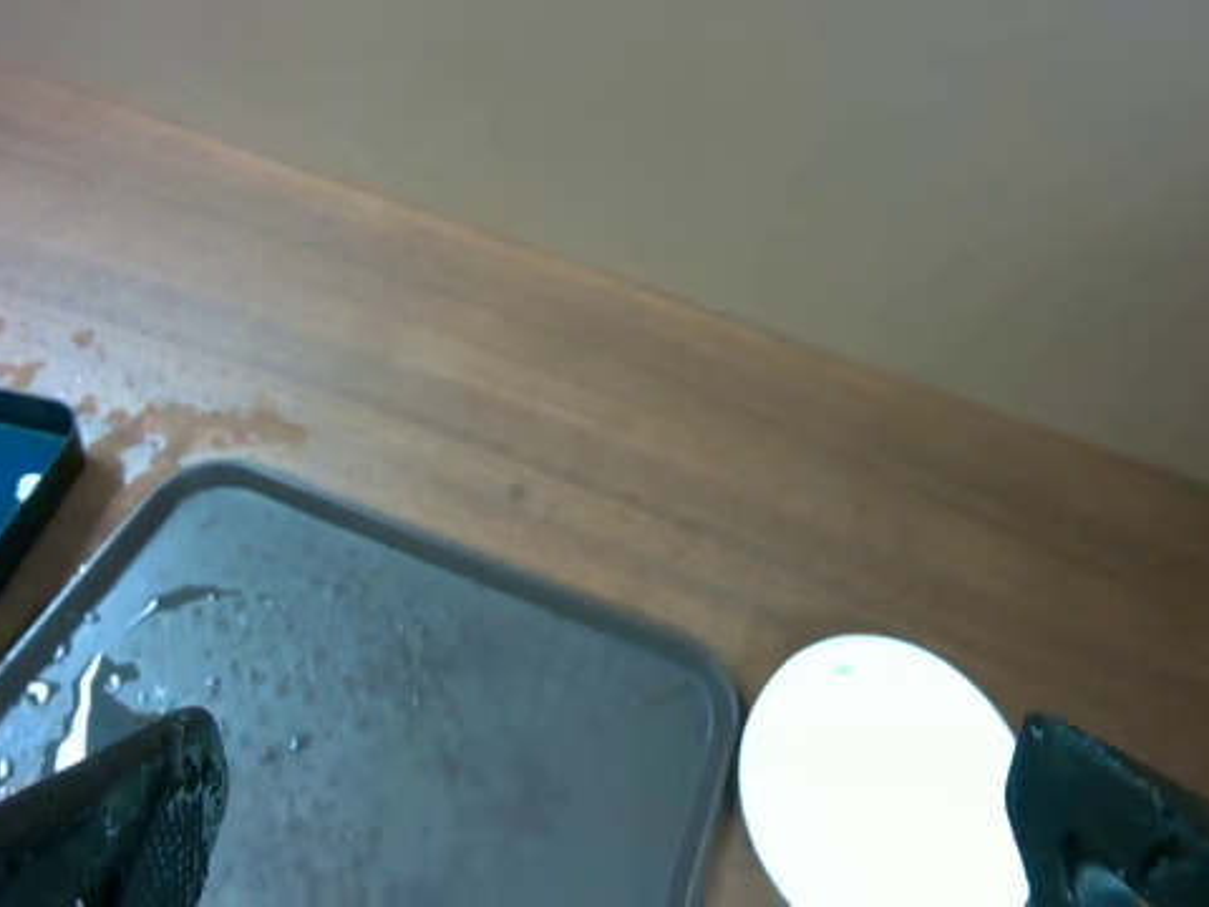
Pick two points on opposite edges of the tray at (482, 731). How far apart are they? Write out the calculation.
Real span: about 42.5 cm
Edge pixels: (7, 658), (730, 742)
Span in the image = sqrt((730 - 7)^2 + (742 - 658)^2) = 728 px
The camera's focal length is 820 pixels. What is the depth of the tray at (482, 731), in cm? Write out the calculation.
Depth = focal length * real span / span in the image = 820 * 42.5 / 728 = 47.9 cm
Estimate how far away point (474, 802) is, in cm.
46.5
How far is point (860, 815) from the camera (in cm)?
49.1
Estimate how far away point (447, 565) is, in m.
0.547
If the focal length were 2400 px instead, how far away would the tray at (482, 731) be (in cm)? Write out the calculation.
Depth = focal length * real span / span in the image = 2400 * 42.5 / 728 = 140.1 cm
